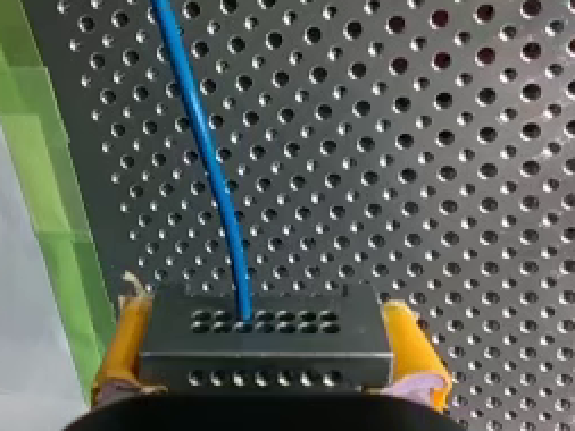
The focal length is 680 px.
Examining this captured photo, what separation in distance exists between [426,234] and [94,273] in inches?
8.54

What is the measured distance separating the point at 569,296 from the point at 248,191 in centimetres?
19.0

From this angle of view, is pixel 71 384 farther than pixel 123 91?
Yes

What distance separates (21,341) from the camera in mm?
505

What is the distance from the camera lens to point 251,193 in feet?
1.298

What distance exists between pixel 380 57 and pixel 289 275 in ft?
0.477

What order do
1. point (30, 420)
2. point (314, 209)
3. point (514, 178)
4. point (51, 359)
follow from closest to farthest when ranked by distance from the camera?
1. point (514, 178)
2. point (314, 209)
3. point (51, 359)
4. point (30, 420)

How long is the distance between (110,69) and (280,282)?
0.162m

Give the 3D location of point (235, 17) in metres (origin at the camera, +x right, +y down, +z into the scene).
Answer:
(-0.026, -0.100, 0.345)

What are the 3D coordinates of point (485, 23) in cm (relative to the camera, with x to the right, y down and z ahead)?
(9.2, -8.9, 32.6)

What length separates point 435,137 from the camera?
358 mm

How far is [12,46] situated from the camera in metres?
0.378

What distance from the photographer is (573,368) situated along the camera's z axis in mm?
413

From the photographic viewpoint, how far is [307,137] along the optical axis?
0.372 metres

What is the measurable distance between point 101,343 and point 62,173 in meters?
0.136

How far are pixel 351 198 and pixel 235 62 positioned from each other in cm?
9.9

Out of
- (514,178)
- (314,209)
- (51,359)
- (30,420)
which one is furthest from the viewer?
(30,420)

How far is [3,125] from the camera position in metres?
0.406

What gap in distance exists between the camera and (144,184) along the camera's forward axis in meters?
0.407

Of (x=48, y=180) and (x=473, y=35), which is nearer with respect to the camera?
(x=473, y=35)

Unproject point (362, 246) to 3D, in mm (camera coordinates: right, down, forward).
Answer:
(43, 18, 398)

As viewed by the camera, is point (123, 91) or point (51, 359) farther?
point (51, 359)

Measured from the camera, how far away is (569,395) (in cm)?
42.3
